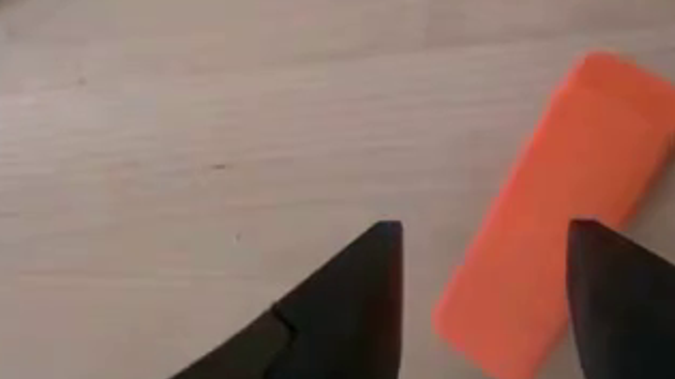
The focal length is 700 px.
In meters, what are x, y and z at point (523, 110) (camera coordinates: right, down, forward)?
(0.035, -0.015, 0.126)

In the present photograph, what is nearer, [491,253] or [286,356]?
[286,356]

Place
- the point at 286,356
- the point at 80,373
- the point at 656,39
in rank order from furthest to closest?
the point at 80,373, the point at 656,39, the point at 286,356

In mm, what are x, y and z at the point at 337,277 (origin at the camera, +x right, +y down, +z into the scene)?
(0, 10, 84)

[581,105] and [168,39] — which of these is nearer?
[581,105]

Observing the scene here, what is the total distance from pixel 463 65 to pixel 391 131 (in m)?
0.020

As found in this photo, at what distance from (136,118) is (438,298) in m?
0.085

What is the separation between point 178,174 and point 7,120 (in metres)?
0.058

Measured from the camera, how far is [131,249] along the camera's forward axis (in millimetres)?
176

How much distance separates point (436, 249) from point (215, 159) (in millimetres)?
56

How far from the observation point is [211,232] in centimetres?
16.4

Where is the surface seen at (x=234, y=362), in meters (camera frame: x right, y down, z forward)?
(-0.009, 0.015, 0.065)

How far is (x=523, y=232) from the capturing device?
0.120 metres

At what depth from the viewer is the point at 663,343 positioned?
7.1 centimetres

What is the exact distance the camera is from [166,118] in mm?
168

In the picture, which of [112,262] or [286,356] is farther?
[112,262]

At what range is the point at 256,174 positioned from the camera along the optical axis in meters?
0.157

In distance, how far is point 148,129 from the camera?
0.560 feet

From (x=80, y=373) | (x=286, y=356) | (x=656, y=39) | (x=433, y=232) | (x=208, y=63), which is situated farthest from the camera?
(x=80, y=373)

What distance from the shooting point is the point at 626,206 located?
112 millimetres

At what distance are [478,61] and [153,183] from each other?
0.085 m

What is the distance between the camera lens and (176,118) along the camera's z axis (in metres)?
0.166

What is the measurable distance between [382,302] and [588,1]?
0.071m
